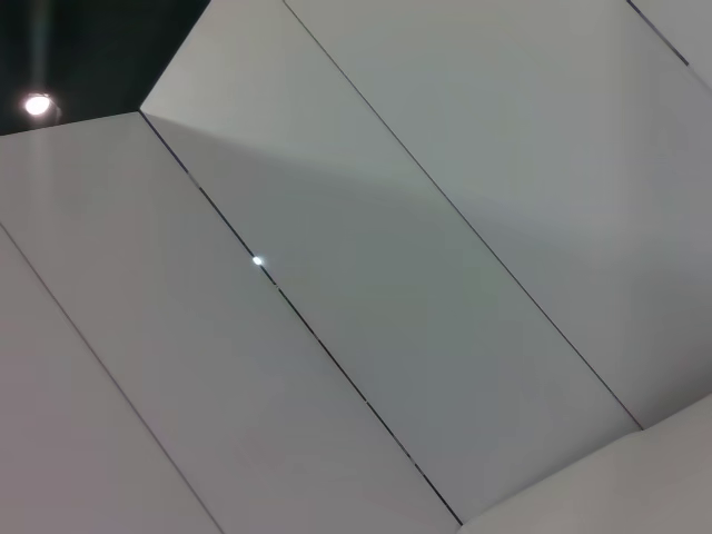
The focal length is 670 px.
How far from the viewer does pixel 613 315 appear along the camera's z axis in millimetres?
1081

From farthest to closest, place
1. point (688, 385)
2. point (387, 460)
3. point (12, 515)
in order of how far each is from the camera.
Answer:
1. point (387, 460)
2. point (688, 385)
3. point (12, 515)

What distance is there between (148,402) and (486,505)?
0.65 meters

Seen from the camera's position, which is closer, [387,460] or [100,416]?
[100,416]

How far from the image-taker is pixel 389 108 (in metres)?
1.17

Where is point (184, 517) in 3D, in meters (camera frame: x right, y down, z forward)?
(-0.270, 0.375, 1.021)

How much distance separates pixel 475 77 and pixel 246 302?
1.980 feet

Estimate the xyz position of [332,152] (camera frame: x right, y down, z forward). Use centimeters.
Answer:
(-5.8, -21.5, 125.0)

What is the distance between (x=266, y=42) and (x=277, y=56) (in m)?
0.03

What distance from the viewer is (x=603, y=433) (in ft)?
3.73

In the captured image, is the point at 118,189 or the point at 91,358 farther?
the point at 118,189

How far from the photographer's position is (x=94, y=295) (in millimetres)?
1148

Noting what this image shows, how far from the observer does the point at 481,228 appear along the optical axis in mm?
1150

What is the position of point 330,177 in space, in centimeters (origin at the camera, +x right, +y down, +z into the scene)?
(-6.1, -17.2, 126.5)

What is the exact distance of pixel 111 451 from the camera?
1.02 metres

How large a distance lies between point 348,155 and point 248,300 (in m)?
0.35

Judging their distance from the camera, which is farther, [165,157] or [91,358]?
[165,157]

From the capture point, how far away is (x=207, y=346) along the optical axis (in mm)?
1217

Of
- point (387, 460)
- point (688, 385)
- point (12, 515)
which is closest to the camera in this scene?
point (12, 515)

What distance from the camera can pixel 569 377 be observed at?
3.745 ft

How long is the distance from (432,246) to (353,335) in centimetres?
25.5

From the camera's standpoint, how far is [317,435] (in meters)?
1.24

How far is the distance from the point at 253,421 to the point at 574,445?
0.56 m
